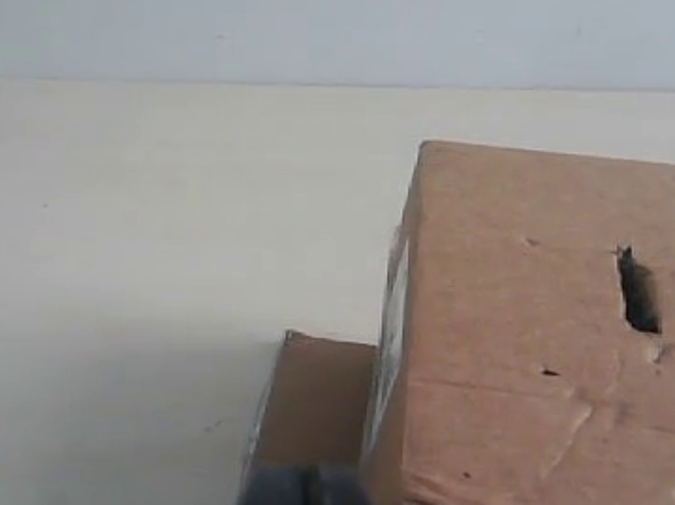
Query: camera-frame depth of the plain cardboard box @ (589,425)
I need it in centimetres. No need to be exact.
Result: 23 centimetres from the camera.
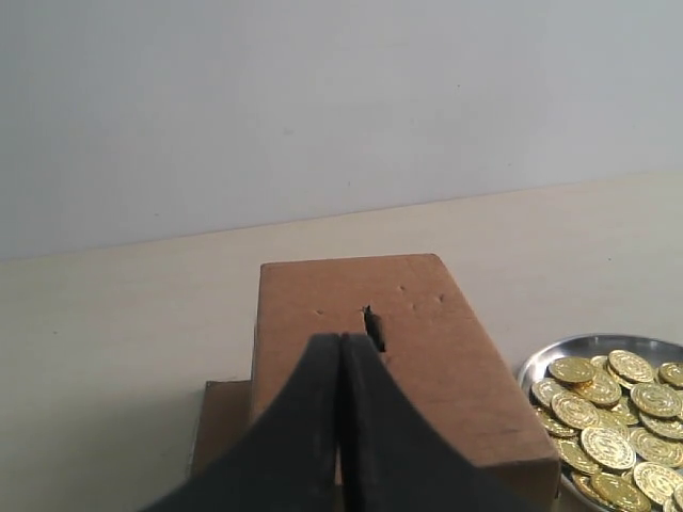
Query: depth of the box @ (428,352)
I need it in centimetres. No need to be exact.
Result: 29 centimetres from the camera.
